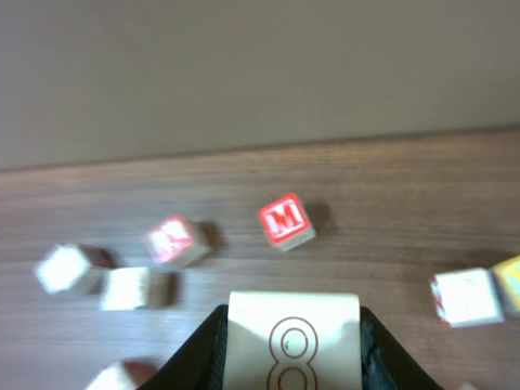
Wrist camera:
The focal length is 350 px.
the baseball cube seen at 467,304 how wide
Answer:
3.6 centimeters
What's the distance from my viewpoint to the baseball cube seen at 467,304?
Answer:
21.7 centimeters
